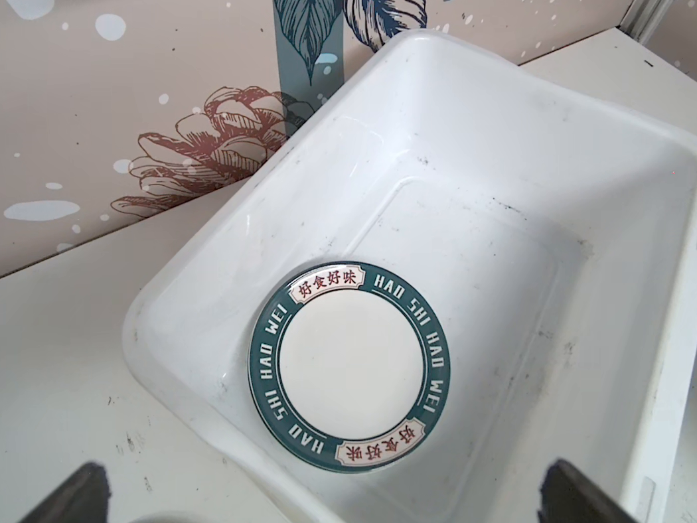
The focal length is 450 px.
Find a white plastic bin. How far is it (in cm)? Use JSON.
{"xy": [530, 200], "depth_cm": 51.4}
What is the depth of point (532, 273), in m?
0.481
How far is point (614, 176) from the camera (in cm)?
44.3
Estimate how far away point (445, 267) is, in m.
0.483
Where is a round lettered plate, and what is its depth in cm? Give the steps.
Pixel: (348, 346)
Edge pixels: (249, 367), (449, 367)
Size in the image = 449 - 249 = 200 px
Physical size ≈ 17.8 cm
Distance from the camera = focal length * physical size / size in the image = 450 * 17.8 / 200 = 40.0 cm
